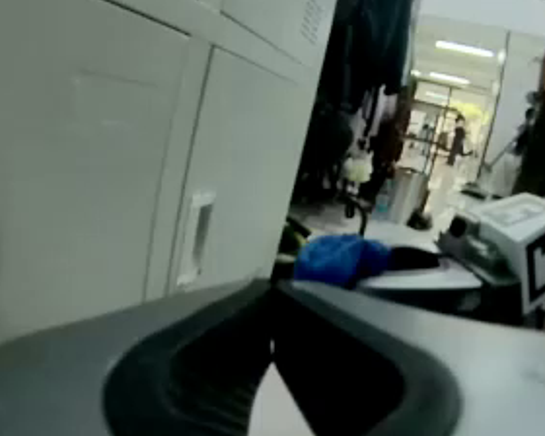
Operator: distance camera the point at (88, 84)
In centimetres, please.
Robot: Around 15.0 centimetres.
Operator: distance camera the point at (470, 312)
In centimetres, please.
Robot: Around 20.7 centimetres.
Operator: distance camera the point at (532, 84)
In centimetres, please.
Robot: Around 242.1 centimetres.
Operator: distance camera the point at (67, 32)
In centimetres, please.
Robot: Around 12.2 centimetres.
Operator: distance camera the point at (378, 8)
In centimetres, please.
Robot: Around 100.2 centimetres.
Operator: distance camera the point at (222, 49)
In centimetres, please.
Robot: Around 24.9 centimetres.
